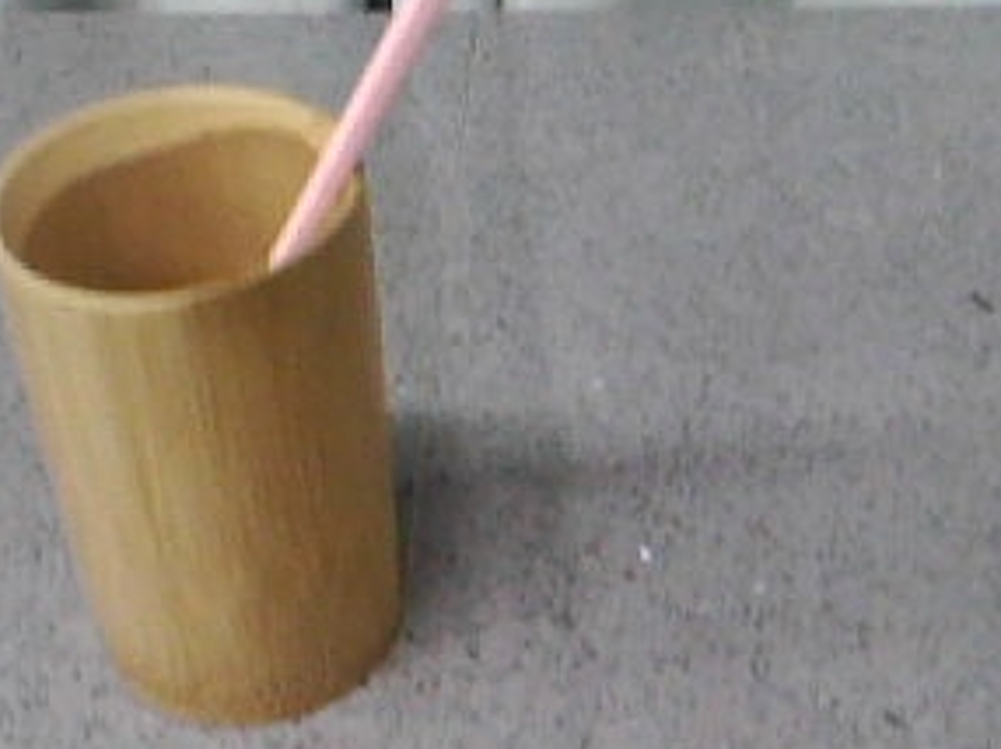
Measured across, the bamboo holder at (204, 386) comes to 3.0 inches.
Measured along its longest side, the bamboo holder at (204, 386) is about 5.9 inches.
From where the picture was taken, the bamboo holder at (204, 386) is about 13.6 inches away.
